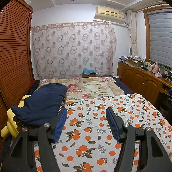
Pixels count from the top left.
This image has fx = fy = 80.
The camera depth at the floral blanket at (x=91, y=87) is 122.0cm.
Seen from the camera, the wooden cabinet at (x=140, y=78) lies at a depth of 138.7cm.
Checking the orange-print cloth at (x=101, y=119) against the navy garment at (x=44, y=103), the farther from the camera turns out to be the orange-print cloth.
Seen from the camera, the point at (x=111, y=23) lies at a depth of 169.2cm.
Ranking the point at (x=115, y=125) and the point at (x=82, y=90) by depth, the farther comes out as the point at (x=82, y=90).
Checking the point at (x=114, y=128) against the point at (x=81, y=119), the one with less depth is the point at (x=114, y=128).
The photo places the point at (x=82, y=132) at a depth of 27.3cm.
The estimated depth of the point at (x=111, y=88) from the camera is 117.7cm.
